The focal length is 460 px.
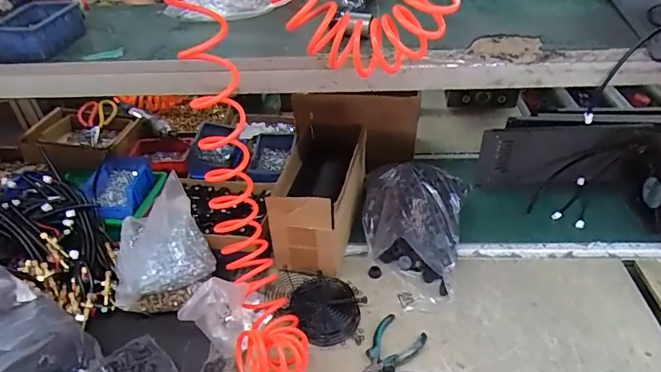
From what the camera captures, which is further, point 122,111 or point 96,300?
point 122,111

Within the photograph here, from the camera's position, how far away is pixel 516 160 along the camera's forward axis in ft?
3.359

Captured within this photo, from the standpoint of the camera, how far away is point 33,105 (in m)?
1.375

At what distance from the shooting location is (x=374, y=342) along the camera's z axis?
75.3 cm

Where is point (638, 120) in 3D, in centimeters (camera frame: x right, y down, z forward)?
(65.9, -13.9, 97.5)

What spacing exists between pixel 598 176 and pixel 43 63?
1.152 meters

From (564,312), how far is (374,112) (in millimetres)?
606

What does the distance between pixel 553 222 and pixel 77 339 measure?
0.928 metres

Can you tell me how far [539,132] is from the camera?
0.987 metres

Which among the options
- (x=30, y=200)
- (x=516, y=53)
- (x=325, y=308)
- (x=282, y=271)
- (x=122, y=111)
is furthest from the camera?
(x=122, y=111)

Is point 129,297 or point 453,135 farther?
point 453,135

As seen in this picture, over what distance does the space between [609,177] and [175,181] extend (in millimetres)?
930

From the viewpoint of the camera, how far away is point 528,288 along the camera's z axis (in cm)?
83.9

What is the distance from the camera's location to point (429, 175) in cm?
94.4

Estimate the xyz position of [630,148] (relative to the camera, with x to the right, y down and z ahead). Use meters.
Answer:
(0.642, -0.080, 0.975)

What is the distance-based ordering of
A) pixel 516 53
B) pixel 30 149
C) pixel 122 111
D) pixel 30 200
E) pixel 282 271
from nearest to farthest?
1. pixel 516 53
2. pixel 282 271
3. pixel 30 200
4. pixel 30 149
5. pixel 122 111

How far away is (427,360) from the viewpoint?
0.726 meters

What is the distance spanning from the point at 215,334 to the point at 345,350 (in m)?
0.224

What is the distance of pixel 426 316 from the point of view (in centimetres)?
79.6

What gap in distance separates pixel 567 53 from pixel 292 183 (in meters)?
0.525

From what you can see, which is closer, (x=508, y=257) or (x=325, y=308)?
(x=325, y=308)

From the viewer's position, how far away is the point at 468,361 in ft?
2.397

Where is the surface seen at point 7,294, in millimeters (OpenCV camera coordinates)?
(-558, 188, 788)
